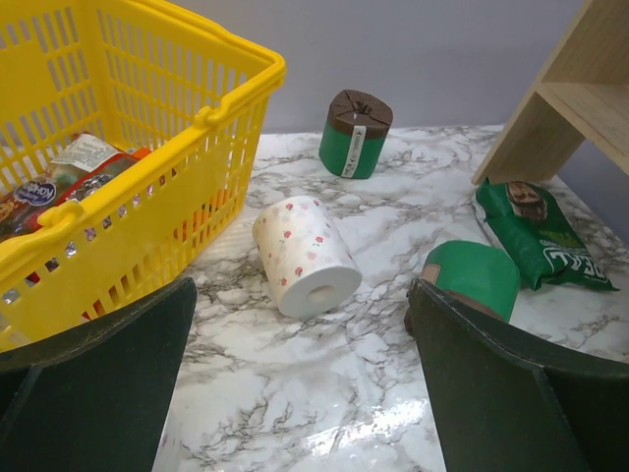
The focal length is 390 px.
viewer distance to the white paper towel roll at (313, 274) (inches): 16.7
